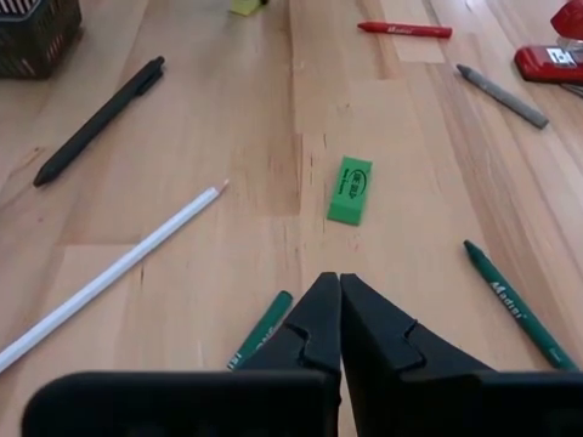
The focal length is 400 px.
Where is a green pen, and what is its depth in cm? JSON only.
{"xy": [545, 344], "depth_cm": 19.5}
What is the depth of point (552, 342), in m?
0.195
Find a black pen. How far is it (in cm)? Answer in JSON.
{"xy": [146, 78], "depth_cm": 30.3}
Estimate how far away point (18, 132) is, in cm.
27.3
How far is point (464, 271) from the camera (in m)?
0.223
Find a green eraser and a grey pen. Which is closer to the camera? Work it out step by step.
Green eraser: at (349, 196), depth ≈ 24.3 cm
Grey pen: at (532, 115), depth ≈ 29.8 cm
Compare the depths: 24.3 < 29.8
Closer: green eraser
